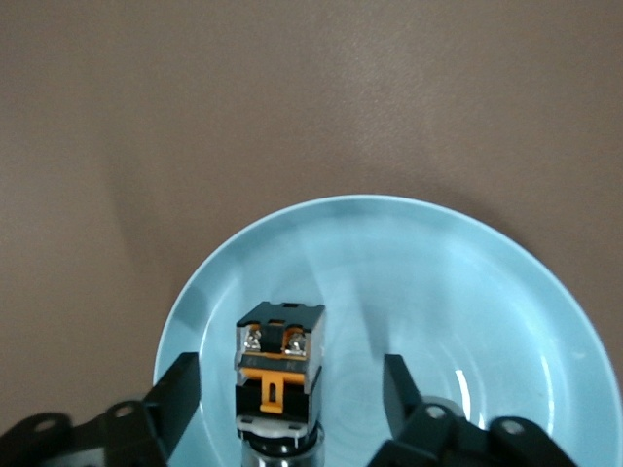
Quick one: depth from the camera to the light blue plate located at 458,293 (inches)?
6 inches.
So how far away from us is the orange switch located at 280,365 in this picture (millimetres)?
141 millimetres.
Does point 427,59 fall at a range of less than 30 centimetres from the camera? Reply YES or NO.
YES.
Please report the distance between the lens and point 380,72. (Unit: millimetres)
157 millimetres.
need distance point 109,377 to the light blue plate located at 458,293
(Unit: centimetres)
18 centimetres.
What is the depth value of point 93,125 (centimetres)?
18 centimetres.
